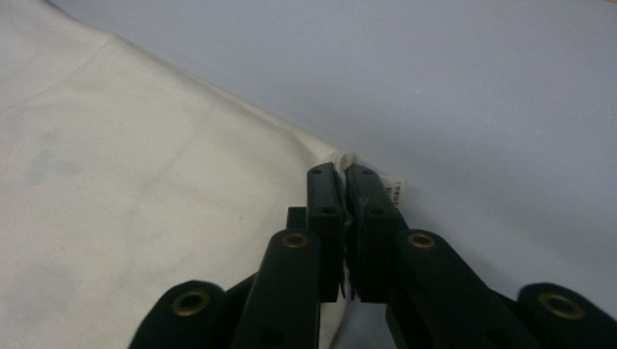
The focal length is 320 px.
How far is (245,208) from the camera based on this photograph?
115 millimetres

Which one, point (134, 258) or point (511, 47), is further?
point (511, 47)

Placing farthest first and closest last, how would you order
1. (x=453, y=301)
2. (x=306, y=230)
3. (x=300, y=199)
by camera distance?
(x=300, y=199), (x=306, y=230), (x=453, y=301)

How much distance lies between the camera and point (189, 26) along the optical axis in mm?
165

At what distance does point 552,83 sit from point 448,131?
0.051 meters

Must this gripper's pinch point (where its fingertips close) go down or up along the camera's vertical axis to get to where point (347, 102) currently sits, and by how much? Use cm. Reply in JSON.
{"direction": "up", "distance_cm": 3.7}

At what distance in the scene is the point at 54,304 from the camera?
4.13 inches

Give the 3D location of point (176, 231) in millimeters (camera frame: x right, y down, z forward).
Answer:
(-47, 21, 113)

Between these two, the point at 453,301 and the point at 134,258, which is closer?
the point at 453,301

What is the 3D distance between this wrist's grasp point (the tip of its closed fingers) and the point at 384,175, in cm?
2.1

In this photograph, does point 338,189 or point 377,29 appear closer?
point 338,189

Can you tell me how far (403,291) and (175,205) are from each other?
8.7cm

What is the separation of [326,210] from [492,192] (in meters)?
0.068

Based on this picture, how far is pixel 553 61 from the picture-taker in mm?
136

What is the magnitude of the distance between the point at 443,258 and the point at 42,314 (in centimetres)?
12.5

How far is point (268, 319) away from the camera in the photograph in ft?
0.168

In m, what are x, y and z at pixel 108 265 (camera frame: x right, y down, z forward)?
(-0.070, 0.032, 0.110)

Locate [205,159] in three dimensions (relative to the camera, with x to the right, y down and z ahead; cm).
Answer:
(-4.1, -0.6, 12.7)

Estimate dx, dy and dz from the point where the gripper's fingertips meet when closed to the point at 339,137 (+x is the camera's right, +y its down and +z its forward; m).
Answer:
(0.004, -0.021, 0.013)

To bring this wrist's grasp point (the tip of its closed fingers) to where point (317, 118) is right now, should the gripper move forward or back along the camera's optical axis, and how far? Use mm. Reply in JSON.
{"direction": "forward", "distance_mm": 19}

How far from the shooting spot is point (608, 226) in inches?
4.04

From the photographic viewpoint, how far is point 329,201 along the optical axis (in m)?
0.082

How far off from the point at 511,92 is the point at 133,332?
166 mm

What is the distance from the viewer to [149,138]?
0.438 ft

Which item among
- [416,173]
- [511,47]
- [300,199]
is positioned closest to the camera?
[300,199]

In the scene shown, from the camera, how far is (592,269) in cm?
9.7

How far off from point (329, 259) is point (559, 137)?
10.5cm
